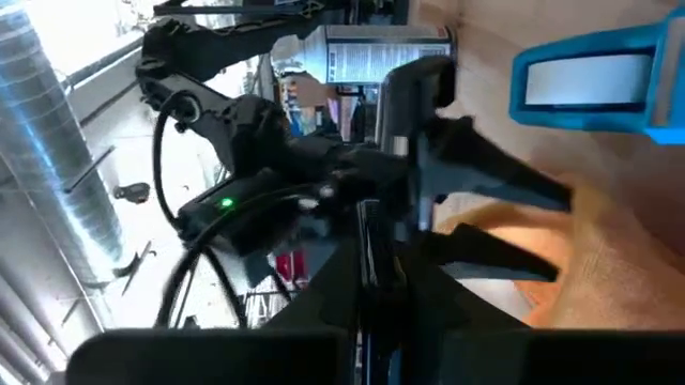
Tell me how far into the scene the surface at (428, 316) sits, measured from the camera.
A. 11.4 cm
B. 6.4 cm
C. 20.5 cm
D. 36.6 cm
B.
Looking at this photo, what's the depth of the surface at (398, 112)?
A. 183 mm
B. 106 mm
A.
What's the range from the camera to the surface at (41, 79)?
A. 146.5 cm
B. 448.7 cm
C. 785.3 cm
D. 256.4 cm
D.
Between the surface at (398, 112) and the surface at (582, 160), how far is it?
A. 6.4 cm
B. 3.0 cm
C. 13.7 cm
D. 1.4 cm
C.
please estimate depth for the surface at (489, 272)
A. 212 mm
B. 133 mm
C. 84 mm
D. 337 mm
A.
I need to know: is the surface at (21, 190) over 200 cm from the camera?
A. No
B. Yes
B.
